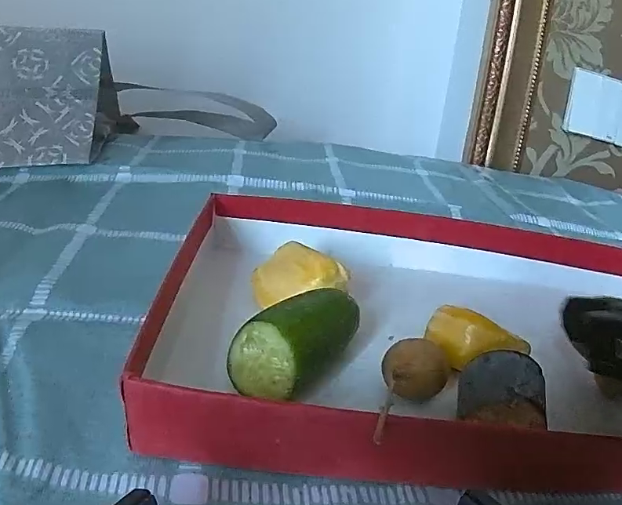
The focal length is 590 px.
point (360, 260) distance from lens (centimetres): 35
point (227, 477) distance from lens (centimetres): 19
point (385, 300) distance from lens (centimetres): 31
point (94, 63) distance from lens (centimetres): 45
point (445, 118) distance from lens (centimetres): 78
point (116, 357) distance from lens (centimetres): 24
